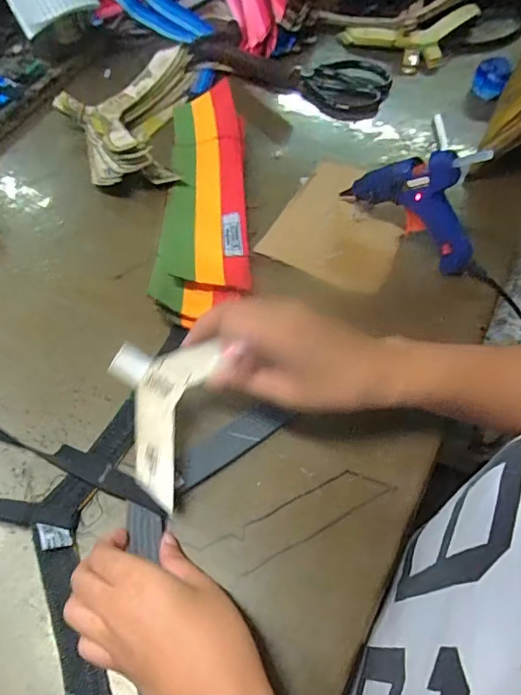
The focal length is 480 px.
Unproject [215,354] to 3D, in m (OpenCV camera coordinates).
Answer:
(-0.033, 0.007, 0.335)

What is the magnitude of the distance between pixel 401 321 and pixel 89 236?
326 mm

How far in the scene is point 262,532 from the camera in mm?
336

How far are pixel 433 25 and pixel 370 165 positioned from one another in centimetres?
30.6

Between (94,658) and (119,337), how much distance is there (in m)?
0.261

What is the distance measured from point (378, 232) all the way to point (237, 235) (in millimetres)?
144

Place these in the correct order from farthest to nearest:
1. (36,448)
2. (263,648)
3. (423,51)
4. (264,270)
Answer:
(423,51) → (264,270) → (36,448) → (263,648)

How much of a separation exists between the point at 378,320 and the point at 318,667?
30.3 cm

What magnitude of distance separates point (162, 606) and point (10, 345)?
294 mm

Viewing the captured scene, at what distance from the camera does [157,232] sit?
50.7cm

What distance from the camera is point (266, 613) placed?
303 millimetres

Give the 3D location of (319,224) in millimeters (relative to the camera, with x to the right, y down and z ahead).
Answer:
(57, -121, 515)

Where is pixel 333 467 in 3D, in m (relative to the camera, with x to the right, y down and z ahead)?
(0.054, 0.094, 0.369)

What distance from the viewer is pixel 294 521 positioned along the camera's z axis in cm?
34.3

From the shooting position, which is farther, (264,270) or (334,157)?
(334,157)

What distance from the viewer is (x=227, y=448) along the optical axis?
36.8 centimetres

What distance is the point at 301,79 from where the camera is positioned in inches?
27.14

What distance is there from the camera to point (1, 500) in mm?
331

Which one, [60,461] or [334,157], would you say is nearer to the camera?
[60,461]

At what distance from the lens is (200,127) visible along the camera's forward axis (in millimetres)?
574

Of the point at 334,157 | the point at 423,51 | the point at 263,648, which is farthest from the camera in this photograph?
the point at 423,51

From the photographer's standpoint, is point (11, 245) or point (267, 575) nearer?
point (267, 575)

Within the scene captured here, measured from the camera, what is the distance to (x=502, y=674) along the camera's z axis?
18.6cm
